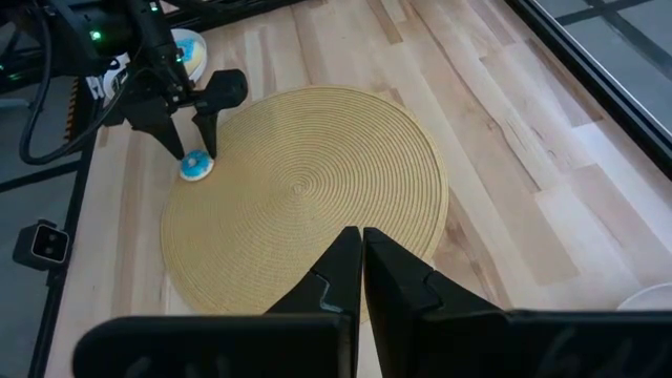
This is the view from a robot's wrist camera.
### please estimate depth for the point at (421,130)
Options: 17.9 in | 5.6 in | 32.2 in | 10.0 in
17.9 in

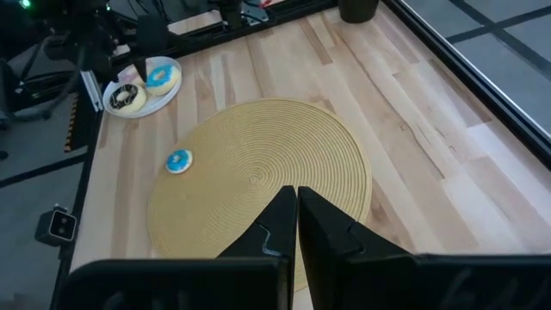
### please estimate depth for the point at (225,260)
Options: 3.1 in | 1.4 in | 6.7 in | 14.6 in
1.4 in

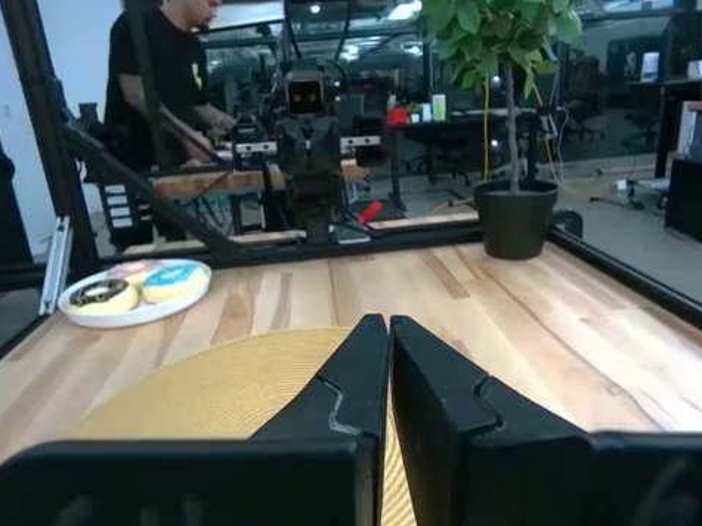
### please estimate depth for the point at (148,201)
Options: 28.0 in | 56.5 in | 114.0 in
28.0 in

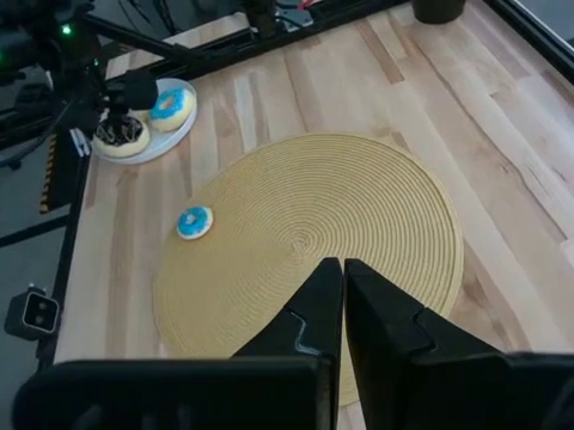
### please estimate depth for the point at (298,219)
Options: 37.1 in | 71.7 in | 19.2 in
19.2 in

